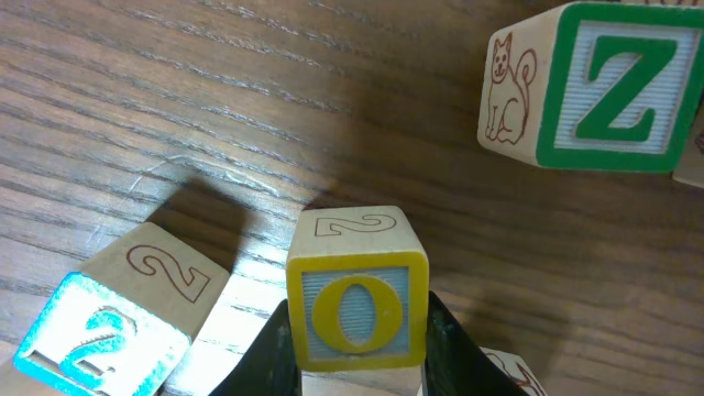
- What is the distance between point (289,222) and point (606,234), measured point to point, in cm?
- 9.8 cm.
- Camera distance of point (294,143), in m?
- 0.099 m.
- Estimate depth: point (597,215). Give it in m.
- 0.108 m.
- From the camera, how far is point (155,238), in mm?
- 98 mm.
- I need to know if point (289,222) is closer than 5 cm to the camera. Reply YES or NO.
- NO.
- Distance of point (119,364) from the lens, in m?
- 0.081 m.
